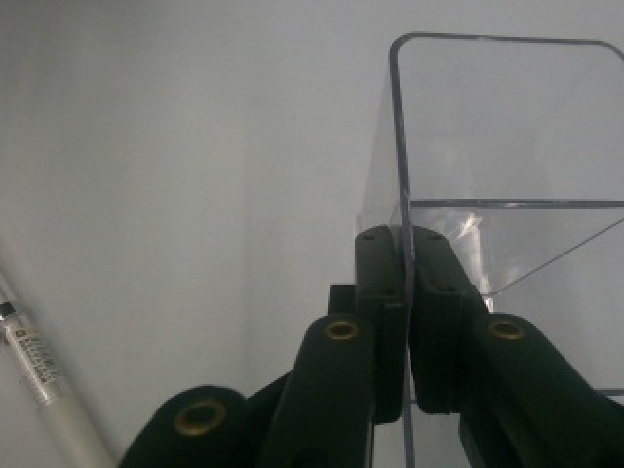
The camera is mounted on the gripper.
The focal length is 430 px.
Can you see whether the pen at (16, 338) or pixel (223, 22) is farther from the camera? pixel (223, 22)
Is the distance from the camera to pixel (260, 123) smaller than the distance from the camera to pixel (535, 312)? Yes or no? no
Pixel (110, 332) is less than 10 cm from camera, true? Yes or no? no
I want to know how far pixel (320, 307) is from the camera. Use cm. 18.1
